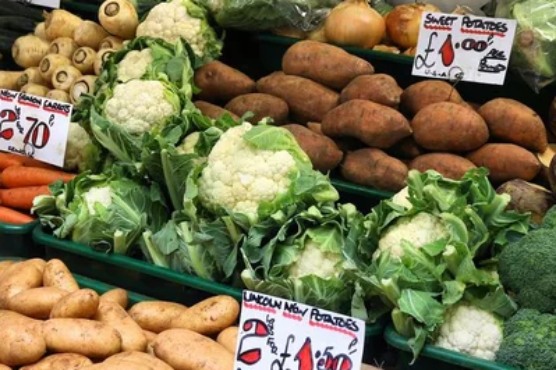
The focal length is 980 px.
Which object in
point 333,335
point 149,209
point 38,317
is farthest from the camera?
point 149,209

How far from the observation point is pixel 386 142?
2.89 meters

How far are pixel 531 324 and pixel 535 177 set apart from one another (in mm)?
747

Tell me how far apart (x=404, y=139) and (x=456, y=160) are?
0.20 metres

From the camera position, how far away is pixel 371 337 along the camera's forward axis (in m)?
2.31

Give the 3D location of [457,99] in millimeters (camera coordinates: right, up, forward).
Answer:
(532, 254, 2925)

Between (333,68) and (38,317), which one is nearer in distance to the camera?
(38,317)

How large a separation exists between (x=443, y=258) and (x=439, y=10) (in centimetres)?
156

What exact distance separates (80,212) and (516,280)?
46.4 inches

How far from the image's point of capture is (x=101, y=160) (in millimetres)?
3032

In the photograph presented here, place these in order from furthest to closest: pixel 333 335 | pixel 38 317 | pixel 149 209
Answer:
pixel 149 209, pixel 38 317, pixel 333 335

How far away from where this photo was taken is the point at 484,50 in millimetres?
2864

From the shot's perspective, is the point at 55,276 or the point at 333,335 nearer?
the point at 333,335

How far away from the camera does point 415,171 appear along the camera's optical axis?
8.05 ft

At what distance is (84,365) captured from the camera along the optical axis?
2037mm

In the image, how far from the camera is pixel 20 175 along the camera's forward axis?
3.09 metres

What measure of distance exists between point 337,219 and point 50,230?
34.0 inches

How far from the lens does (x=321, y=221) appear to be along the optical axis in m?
2.46

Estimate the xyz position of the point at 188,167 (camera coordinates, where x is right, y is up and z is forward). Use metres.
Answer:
(-0.24, 0.05, 2.68)

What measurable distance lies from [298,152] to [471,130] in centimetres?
53

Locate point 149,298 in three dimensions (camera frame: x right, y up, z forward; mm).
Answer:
(-331, -293, 2531)

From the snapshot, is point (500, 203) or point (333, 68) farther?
point (333, 68)

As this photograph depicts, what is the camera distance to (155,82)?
2.94m
